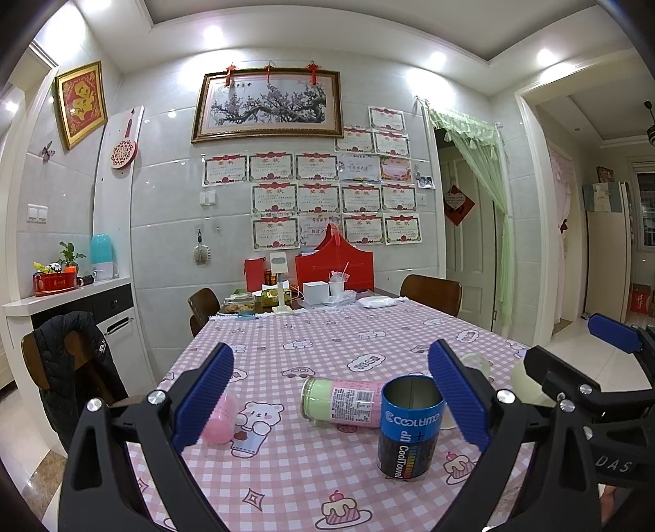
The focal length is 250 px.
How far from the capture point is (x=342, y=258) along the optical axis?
51.65 inches

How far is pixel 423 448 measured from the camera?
0.190 metres

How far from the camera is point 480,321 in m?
2.169

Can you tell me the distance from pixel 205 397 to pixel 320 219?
56.78 inches

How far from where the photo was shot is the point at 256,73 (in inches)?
49.18

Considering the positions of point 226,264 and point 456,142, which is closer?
point 226,264

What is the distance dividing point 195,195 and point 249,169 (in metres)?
0.361

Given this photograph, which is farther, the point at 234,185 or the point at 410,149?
the point at 410,149

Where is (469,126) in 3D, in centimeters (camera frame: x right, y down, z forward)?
(118.3, -122.9, 161.8)

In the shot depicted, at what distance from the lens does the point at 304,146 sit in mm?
1405

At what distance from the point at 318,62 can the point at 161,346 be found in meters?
2.216

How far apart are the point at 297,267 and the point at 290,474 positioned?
1146 millimetres

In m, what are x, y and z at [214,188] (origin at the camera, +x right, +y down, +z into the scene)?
(-0.666, -0.492, 1.314)

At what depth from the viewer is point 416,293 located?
1.181 m

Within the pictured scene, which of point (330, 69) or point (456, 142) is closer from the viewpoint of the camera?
point (330, 69)

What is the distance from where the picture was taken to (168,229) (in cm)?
127.0

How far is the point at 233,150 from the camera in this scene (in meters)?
1.311
